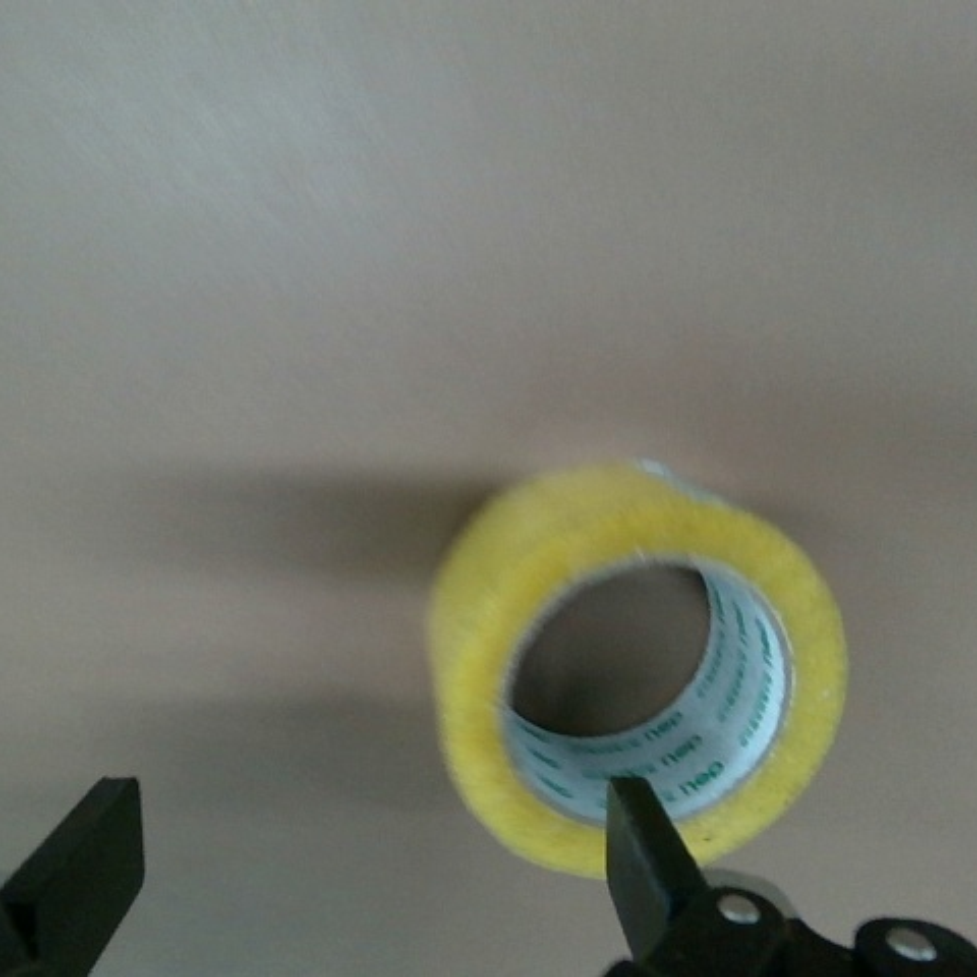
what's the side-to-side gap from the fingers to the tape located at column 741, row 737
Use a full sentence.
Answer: The TCP must translate sideways to align with the tape located at column 741, row 737, by 95 mm right.
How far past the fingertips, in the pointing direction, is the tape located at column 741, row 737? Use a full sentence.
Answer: Ignoring sideways offset, the tape located at column 741, row 737 is ahead of the fingertips along the tool axis by 46 mm.
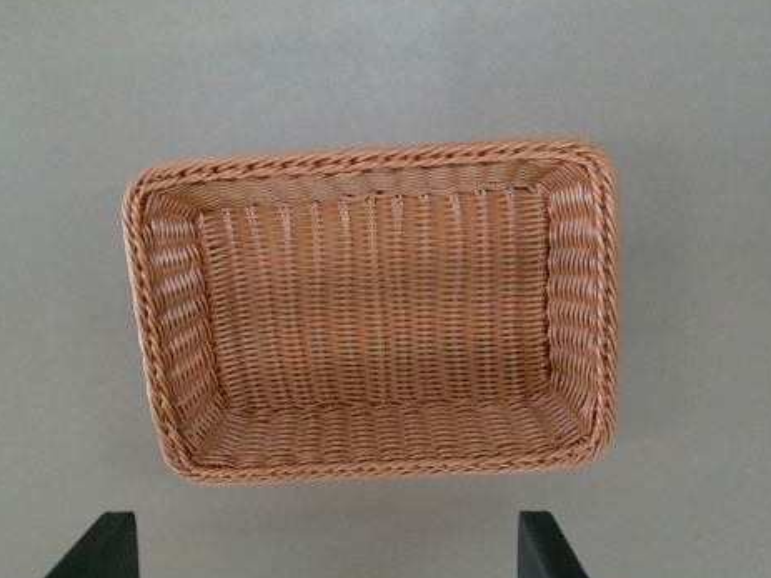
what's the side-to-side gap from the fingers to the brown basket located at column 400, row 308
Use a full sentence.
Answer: The TCP must translate sideways to align with the brown basket located at column 400, row 308, by 34 mm right.
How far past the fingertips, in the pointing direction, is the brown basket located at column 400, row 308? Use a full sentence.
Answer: Ignoring sideways offset, the brown basket located at column 400, row 308 is ahead of the fingertips along the tool axis by 352 mm.
